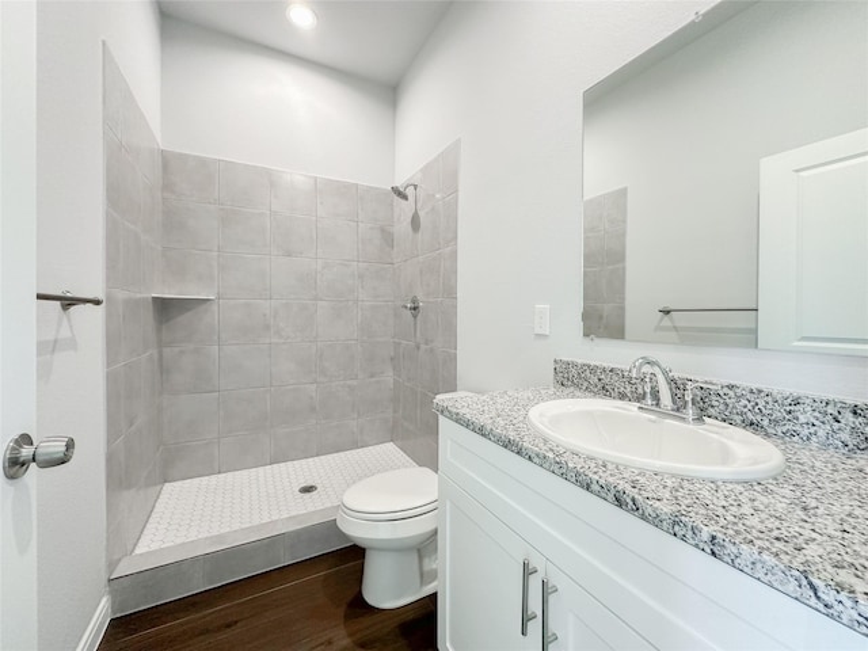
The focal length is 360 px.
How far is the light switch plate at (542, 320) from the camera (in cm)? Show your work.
Edges: (541, 304), (541, 335)
Physical size ≈ 11.9 cm
Size in pixels = 335 − 304 = 31 px
Distance = focal length × physical size / size in pixels = 360 × 11.9 / 31 = 138.2 cm
